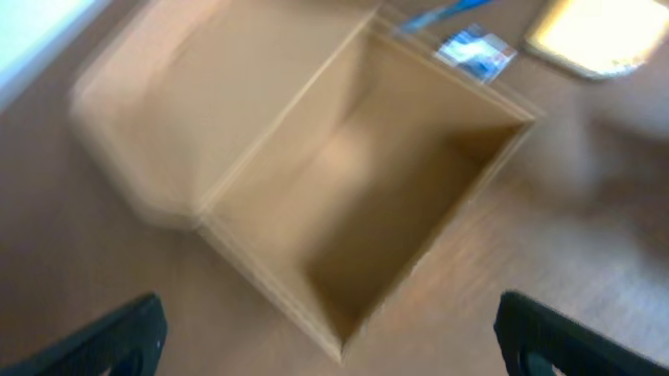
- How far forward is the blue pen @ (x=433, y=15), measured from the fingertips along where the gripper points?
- 309 millimetres.
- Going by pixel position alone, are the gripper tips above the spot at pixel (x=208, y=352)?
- Yes.
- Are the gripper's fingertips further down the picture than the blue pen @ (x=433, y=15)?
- Yes.
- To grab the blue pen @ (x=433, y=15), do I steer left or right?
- Right.
